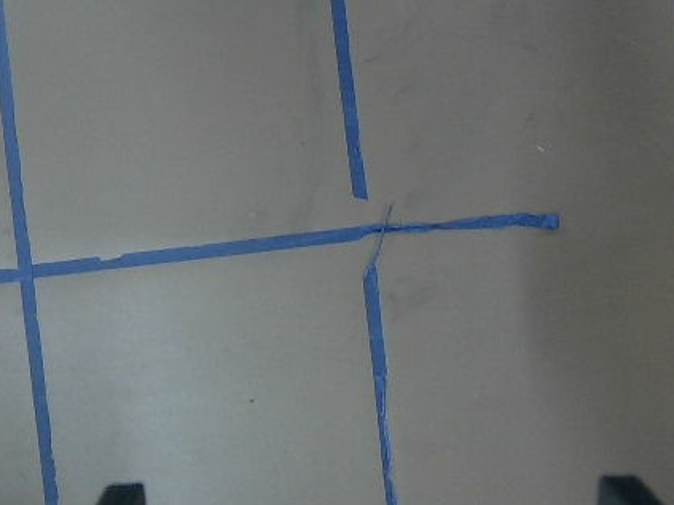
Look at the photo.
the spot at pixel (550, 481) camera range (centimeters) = 52.7
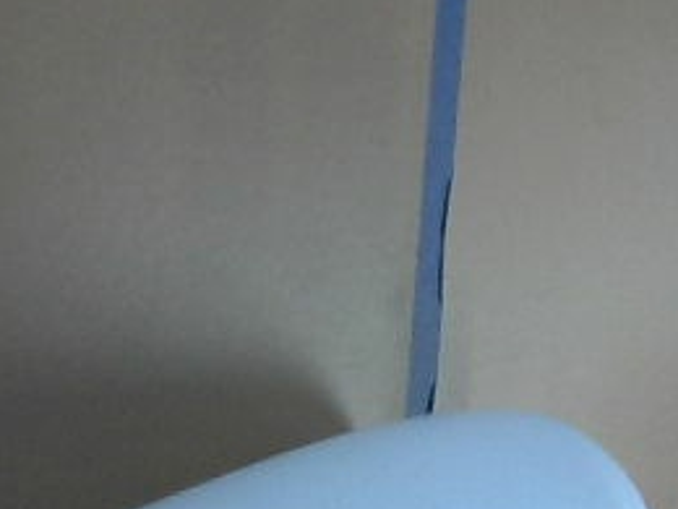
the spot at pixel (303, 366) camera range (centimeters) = 21.5
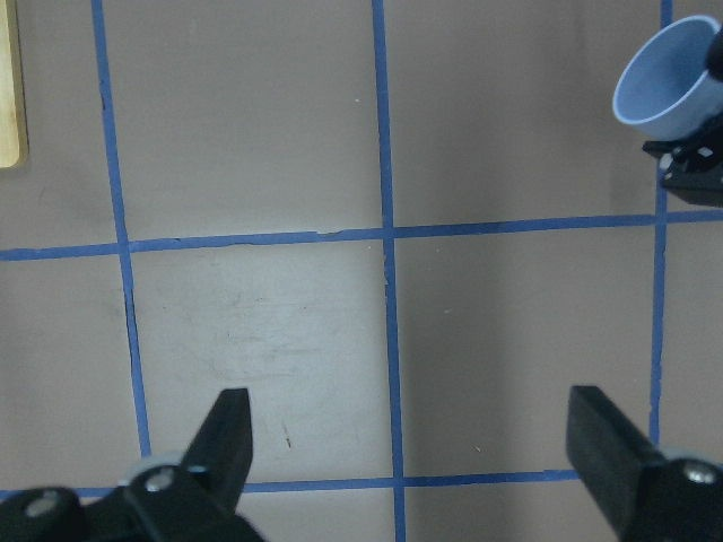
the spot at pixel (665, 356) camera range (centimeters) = 47.8
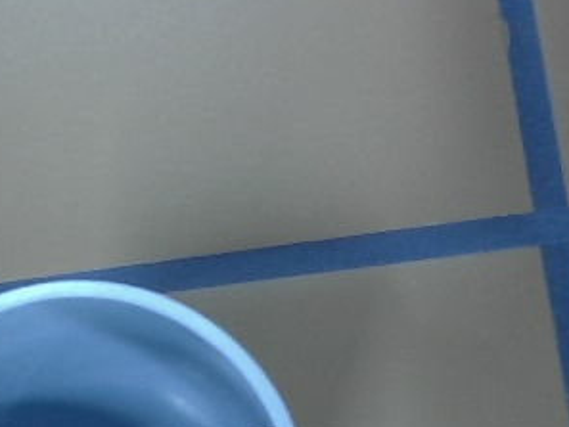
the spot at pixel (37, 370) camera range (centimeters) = 18.0
